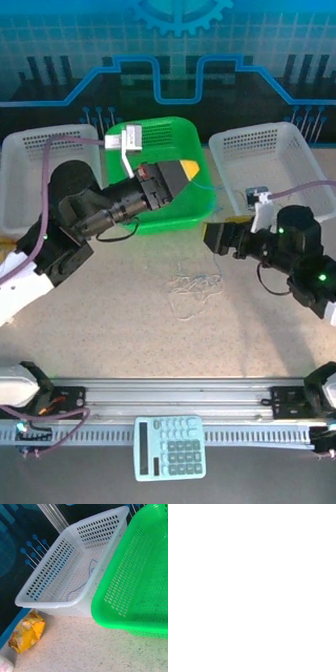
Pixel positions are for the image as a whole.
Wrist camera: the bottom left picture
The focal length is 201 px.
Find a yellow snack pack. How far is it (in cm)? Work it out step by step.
Position in the image: (29, 632)
Edges: (13, 647), (42, 618)
Apparent size = √((42 - 13)² + (647 - 618)²) = 41 px
Actual size ≈ 11.6 cm
Depth = focal length · actual size / apparent size = 201 · 11.6 / 41 = 56.9 cm
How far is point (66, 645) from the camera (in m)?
0.50
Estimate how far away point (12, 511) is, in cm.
68.9
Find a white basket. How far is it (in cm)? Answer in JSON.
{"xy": [65, 573], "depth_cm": 67.1}
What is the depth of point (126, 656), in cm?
39.1
